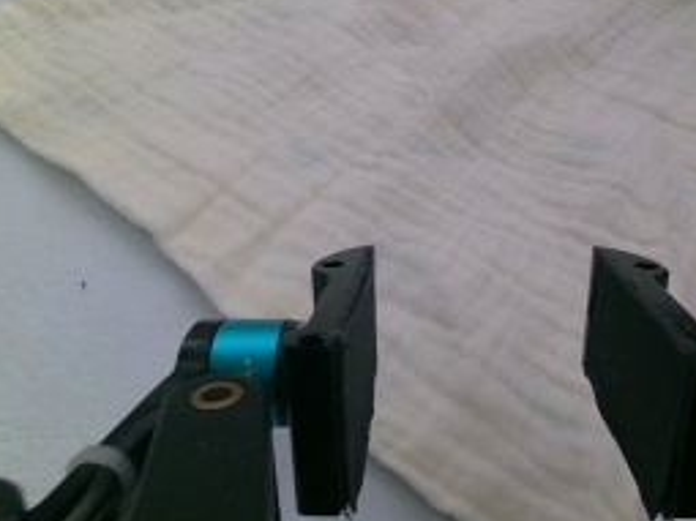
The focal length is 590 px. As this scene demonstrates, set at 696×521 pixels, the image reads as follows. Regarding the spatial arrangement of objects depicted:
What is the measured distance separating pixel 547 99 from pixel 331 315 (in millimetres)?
169

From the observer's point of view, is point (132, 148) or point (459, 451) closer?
point (459, 451)

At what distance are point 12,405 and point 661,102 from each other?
230 mm

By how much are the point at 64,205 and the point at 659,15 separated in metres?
0.25

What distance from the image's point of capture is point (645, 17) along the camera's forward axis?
25.3cm

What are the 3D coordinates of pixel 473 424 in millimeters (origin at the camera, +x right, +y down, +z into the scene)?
(30, 39, 139)

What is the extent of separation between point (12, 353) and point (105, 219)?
4.5 cm

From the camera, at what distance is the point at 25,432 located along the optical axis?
14.1 cm

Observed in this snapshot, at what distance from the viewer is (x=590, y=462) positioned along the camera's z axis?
5.21 inches

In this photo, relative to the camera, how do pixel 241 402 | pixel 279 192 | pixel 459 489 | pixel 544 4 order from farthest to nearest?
pixel 544 4
pixel 279 192
pixel 459 489
pixel 241 402

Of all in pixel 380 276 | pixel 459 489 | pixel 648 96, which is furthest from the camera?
pixel 648 96

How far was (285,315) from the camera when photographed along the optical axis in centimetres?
15.9

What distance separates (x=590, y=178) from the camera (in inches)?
7.47

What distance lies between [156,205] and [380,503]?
0.353ft

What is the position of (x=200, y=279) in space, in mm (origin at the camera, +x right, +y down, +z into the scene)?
(-39, 5, 166)

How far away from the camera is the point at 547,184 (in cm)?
18.9

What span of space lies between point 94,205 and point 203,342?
0.12 m

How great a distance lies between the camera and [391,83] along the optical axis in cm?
22.0

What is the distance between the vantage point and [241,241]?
17.4cm

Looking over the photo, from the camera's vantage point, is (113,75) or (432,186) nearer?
(432,186)

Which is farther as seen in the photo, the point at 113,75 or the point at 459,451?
the point at 113,75

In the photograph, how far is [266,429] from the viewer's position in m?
0.07

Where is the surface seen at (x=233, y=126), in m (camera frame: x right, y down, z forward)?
(-0.038, -0.045, 0.206)
